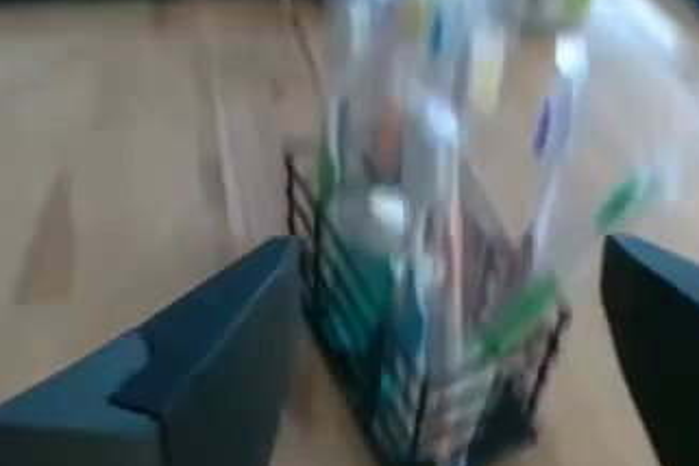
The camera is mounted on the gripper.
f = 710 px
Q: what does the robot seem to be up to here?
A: it seems to be reaching for the wire basket or something in it.
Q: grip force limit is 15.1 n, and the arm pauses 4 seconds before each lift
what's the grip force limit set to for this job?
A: 15.1 n
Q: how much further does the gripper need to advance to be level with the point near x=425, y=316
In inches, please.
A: 5 inches
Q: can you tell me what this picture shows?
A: a blurry close-up of a black wire basket full of long, colourful, partly see-through items on a light wooden surface, with dark gripper jaws on either side.
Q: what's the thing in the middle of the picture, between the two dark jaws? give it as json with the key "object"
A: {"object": "black wire basket holding long, thin items"}
